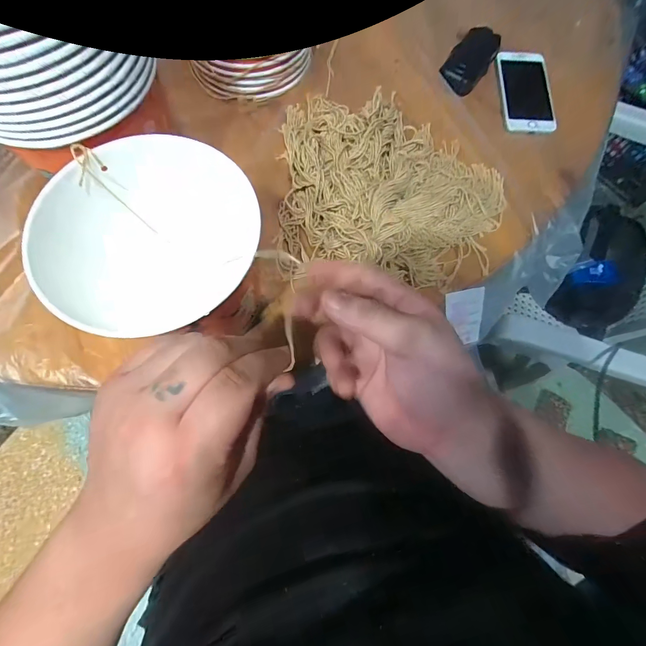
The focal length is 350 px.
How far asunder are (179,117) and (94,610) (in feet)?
1.632

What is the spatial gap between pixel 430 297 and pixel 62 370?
0.388m

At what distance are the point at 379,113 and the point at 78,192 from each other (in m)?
0.334

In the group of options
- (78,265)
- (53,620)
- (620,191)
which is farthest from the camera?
(620,191)

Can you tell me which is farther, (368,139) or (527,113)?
(527,113)

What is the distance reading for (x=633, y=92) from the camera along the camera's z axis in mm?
1114

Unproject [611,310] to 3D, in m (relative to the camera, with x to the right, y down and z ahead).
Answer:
(0.617, -0.027, 0.742)

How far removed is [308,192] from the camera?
391 millimetres

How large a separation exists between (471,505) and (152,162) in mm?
368

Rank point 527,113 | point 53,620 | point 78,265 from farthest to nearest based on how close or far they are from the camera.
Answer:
point 527,113, point 78,265, point 53,620

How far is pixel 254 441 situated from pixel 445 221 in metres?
0.305

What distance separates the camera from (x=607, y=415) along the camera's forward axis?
43.12 inches

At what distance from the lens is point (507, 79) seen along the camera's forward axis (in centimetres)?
46.0

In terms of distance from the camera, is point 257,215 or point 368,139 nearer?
point 257,215

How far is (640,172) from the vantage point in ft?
3.685

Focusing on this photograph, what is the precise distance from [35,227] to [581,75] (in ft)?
2.180

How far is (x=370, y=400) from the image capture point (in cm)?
25.9

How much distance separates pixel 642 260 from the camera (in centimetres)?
71.7

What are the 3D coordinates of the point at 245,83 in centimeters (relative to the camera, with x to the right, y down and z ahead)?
(-9.7, -29.8, 43.2)

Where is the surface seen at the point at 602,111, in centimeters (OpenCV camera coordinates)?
(36.3, -27.5, 45.2)

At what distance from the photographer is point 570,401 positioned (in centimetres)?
110.2

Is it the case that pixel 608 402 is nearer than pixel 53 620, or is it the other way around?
pixel 53 620

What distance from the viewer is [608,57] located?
474 millimetres
